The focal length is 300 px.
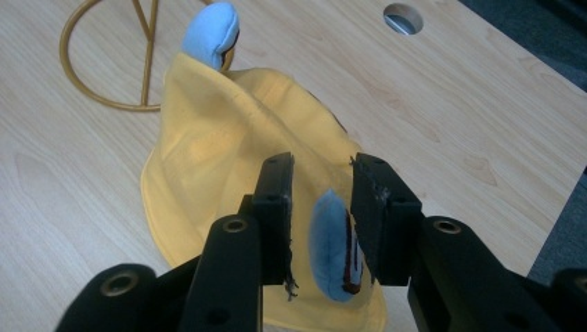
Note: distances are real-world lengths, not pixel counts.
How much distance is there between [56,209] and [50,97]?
0.104 metres

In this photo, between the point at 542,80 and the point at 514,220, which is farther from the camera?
the point at 542,80

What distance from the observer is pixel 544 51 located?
4.077ft

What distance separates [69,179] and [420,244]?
0.270 metres

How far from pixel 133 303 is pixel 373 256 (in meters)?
0.058

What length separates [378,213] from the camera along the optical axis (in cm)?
7.8

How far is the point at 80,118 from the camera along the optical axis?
0.260 meters

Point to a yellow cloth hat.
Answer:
(229, 139)

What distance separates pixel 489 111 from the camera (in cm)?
32.1

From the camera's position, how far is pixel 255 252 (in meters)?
0.062

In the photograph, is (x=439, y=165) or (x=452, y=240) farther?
(x=439, y=165)

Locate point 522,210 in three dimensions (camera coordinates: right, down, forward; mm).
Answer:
(218, 43, 283)

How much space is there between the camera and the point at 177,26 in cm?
30.7

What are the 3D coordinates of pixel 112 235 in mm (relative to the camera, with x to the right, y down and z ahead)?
(-138, 54, 229)

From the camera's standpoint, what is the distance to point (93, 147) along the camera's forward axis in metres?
0.252

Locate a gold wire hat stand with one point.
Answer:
(110,68)

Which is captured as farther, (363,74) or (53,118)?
(363,74)

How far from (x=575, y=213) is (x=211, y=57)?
4.262 feet

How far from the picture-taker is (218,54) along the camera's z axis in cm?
13.7
